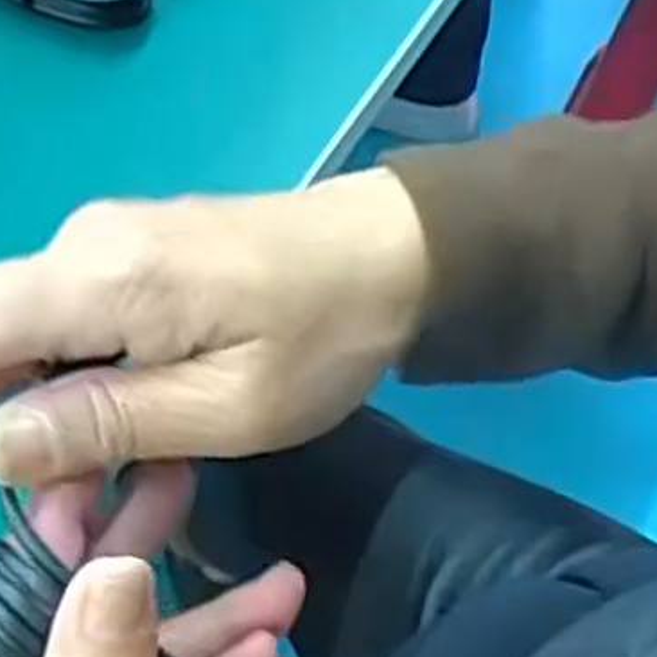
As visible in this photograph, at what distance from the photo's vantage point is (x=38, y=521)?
265mm

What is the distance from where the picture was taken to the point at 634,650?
0.724 feet

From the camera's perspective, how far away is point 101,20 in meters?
0.442

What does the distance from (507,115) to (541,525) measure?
76.0 cm

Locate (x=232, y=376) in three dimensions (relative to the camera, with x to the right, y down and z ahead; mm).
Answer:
(-20, 10, 260)

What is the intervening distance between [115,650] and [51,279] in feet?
0.245

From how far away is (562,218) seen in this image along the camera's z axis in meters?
0.291

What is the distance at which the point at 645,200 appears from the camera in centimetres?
29.6

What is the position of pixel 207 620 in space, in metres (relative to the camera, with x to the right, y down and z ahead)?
(-0.027, 0.066, 0.278)

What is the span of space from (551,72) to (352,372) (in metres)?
0.978

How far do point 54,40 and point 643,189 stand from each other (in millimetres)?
260

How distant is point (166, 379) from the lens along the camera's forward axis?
0.261 metres

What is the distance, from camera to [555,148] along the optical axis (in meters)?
0.301

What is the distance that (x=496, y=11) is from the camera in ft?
3.786

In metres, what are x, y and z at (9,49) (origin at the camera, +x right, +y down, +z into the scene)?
(-0.120, -0.105, 0.470)

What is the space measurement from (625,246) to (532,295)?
0.082 feet

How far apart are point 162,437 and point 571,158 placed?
11.8 centimetres

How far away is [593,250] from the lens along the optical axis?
0.970ft
